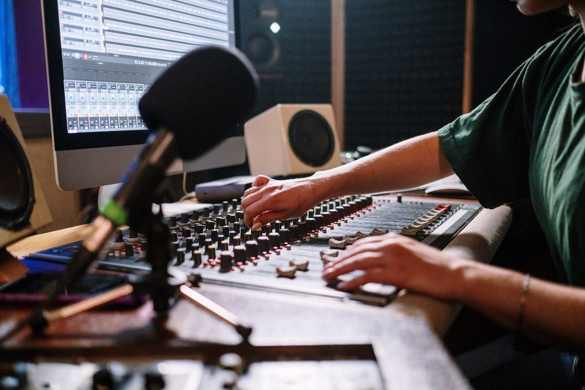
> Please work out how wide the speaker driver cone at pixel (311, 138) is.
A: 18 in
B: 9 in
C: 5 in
C
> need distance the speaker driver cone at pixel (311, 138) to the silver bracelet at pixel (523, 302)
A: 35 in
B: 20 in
A
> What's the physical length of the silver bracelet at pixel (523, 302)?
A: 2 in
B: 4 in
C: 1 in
A
